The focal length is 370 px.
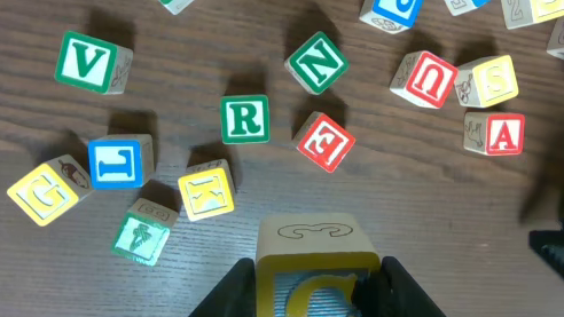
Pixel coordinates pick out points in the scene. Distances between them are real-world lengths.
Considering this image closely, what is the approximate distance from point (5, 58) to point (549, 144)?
0.404 metres

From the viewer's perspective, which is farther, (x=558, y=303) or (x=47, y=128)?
(x=558, y=303)

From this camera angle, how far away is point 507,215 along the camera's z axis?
0.299 m

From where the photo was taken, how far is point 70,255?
0.905ft

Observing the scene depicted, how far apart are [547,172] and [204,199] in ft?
0.907

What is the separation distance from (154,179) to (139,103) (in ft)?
0.175

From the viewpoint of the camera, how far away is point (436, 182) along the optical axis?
0.288 metres

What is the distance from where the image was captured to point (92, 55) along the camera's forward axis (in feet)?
0.733

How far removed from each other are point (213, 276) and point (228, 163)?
0.290 feet

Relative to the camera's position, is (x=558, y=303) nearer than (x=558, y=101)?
No

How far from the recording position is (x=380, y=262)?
89 millimetres

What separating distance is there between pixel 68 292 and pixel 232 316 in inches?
10.35

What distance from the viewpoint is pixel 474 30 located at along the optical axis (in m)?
0.268

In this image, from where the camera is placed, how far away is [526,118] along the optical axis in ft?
0.932

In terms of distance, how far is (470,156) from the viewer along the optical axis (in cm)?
28.6

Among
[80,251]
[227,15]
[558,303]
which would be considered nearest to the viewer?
[227,15]

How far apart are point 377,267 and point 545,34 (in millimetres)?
288

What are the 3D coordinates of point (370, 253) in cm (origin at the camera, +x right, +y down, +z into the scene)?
(2.1, 2.3, 8.9)

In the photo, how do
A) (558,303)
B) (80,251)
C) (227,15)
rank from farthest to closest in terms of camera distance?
1. (558,303)
2. (80,251)
3. (227,15)

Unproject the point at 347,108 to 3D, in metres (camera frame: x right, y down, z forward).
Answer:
(0.049, -0.037, 0.272)

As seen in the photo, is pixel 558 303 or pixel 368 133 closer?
pixel 368 133

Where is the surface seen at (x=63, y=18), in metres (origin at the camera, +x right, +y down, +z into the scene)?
(-0.140, -0.090, 0.246)

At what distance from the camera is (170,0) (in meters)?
0.221
